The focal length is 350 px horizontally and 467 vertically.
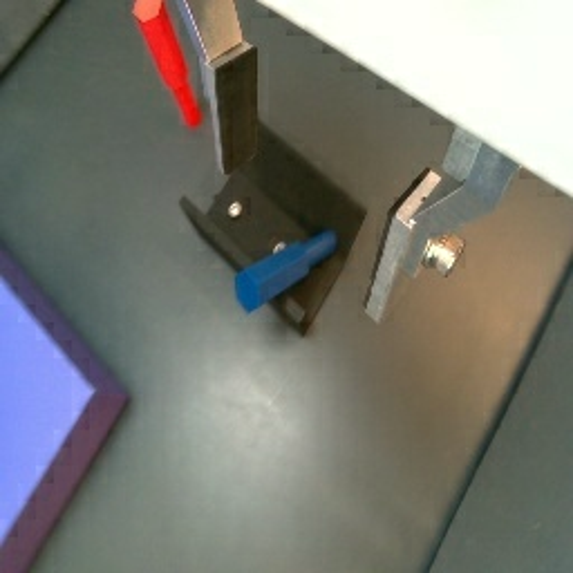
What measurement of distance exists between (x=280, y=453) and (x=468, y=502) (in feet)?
0.45

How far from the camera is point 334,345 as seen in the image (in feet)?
0.94

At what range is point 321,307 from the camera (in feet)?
0.97

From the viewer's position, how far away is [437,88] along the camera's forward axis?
0.07 meters

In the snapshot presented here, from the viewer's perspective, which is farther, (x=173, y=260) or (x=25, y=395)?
(x=173, y=260)

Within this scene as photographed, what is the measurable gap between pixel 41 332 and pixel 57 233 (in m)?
0.11

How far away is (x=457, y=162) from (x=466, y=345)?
0.713 ft

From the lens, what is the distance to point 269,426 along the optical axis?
0.917 ft

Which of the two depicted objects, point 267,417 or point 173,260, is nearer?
point 267,417

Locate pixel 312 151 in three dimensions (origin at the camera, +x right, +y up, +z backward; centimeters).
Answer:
(3.0, 9.7, -32.8)

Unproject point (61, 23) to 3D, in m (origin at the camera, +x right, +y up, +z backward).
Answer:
(-0.247, 0.226, -0.393)

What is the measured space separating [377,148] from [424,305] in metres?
0.12

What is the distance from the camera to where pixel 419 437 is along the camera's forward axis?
26.7 cm

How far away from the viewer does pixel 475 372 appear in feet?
0.89

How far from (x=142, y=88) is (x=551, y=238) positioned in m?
0.40

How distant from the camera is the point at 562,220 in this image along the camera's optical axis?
29.1 centimetres

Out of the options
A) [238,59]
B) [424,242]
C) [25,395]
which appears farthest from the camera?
[25,395]

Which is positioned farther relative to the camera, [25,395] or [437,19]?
[25,395]

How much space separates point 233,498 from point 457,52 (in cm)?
26.6

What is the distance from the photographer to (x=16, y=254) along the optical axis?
1.101 feet

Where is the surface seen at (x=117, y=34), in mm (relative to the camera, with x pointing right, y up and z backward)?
(-178, 210, -381)

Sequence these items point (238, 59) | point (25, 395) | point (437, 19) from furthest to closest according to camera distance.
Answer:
point (25, 395)
point (238, 59)
point (437, 19)

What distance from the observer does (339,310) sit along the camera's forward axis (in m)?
0.29
